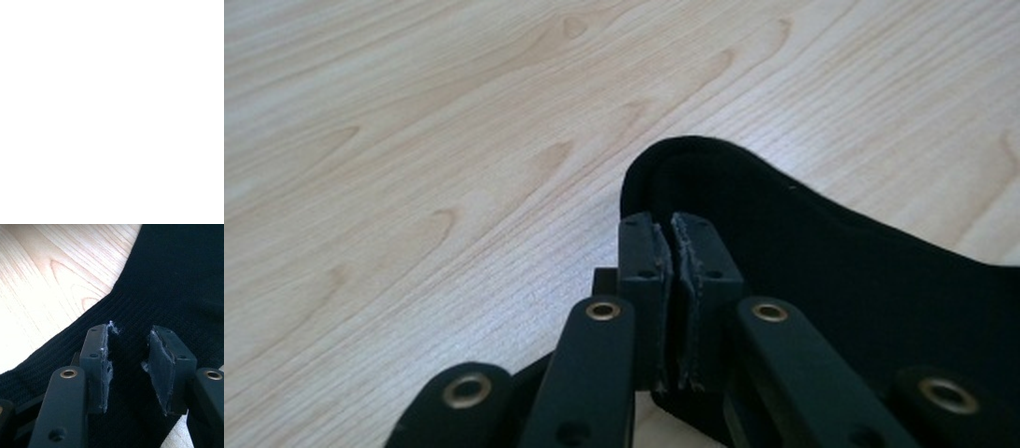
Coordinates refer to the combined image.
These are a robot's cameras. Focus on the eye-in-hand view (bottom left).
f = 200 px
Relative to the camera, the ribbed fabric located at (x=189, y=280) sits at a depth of 5.2 in.
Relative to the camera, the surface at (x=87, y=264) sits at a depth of 6.0 in.
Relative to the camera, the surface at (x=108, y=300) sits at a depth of 4.9 in.
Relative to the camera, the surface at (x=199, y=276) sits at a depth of 5.3 in.
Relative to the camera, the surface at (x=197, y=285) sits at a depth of 5.1 in.
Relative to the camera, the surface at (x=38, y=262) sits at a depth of 6.1 in.
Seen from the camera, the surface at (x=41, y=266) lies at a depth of 6.0 in.
